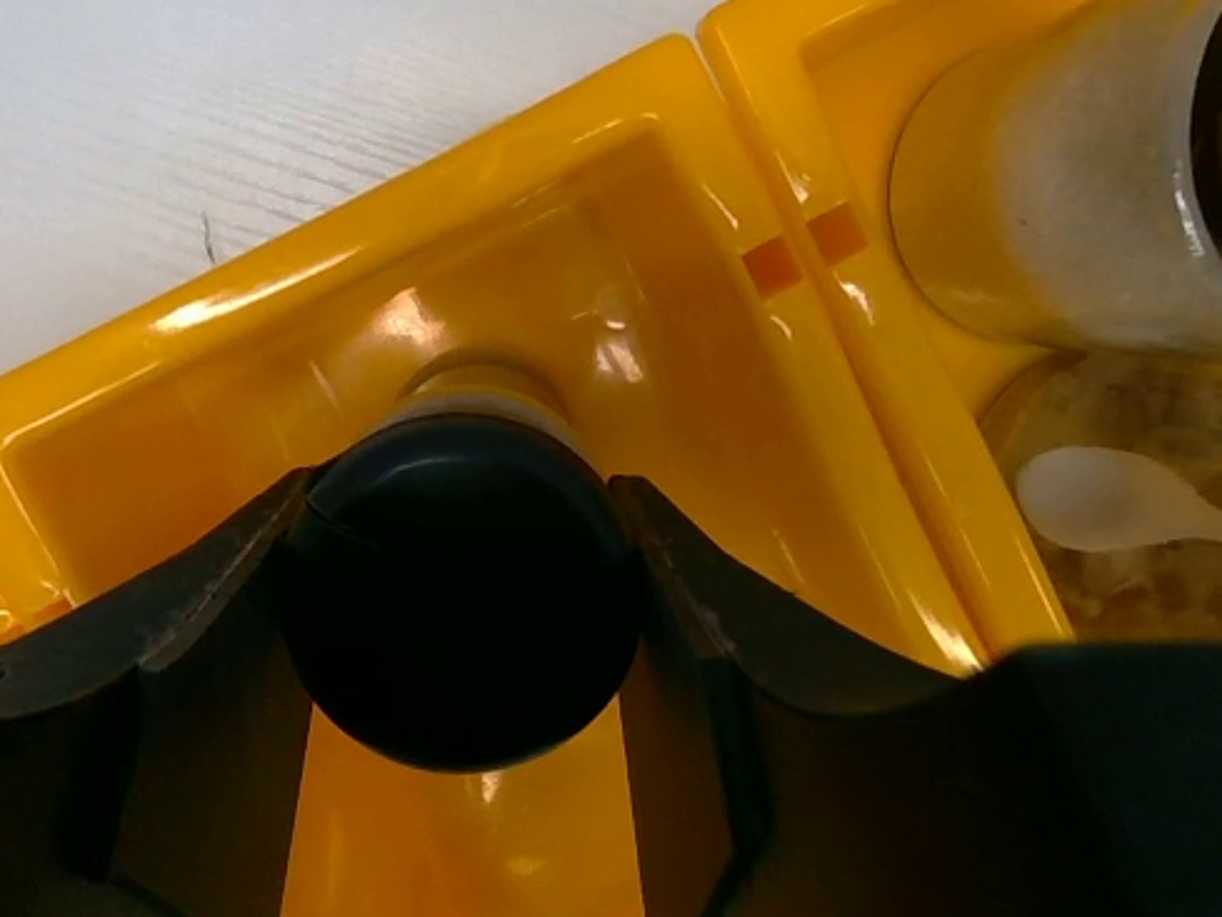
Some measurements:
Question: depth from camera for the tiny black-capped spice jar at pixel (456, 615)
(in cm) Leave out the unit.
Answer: 10.6

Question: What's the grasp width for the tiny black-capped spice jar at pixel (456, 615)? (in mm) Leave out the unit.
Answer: 39

